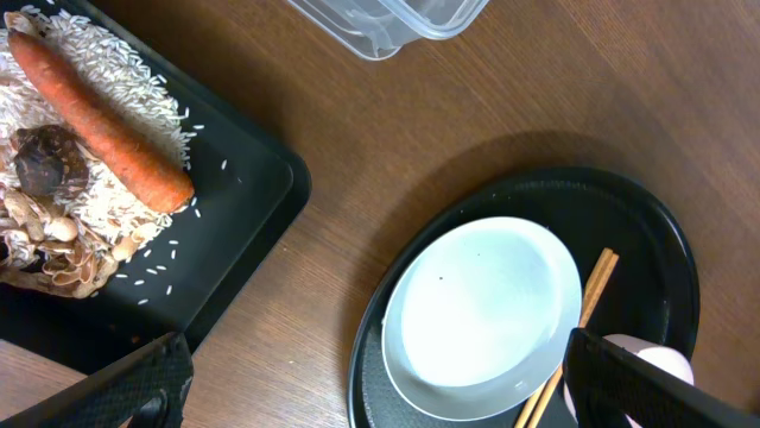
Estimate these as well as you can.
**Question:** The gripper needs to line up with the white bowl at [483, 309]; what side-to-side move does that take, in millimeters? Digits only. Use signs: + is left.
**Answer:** -92

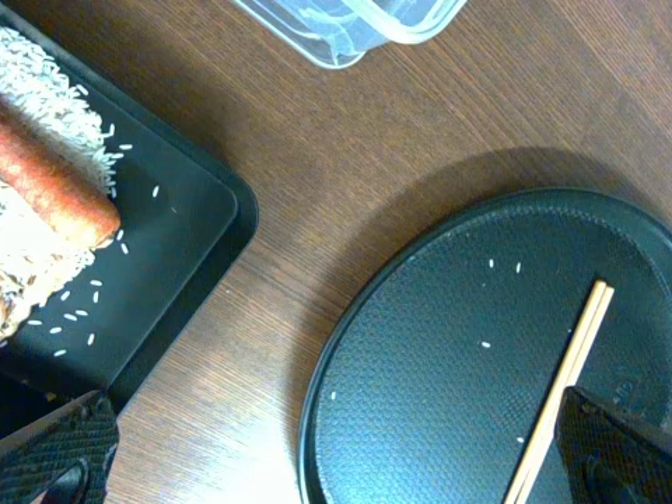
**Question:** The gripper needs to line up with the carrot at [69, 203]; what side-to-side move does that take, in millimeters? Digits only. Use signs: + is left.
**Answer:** +135

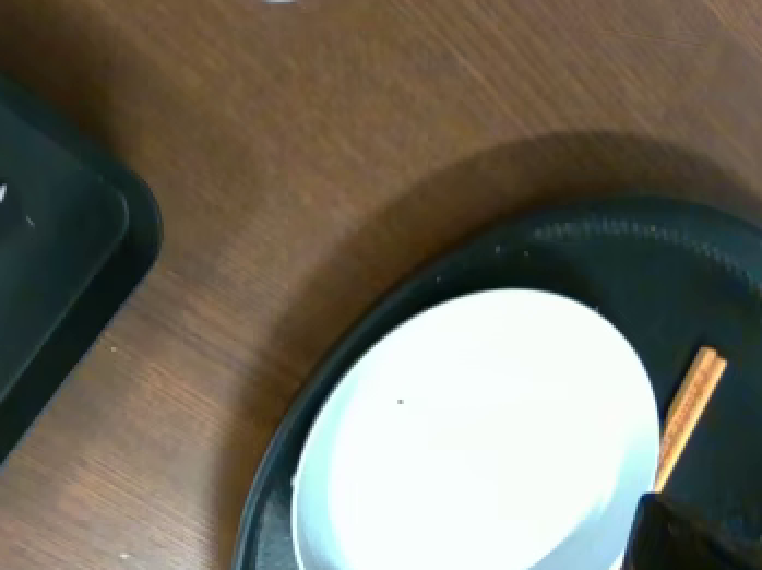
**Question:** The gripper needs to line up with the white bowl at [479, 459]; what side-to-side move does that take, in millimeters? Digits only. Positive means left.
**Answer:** -92

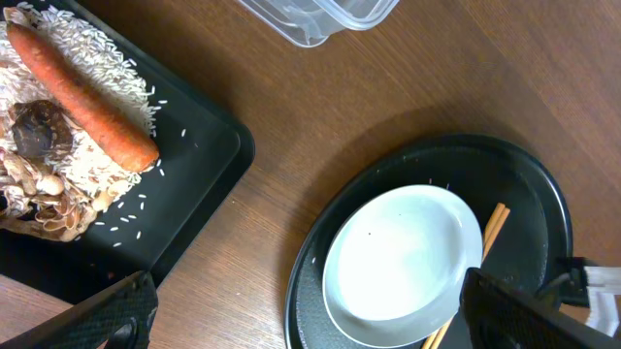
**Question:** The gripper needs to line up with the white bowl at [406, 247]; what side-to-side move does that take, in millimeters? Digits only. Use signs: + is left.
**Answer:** -104

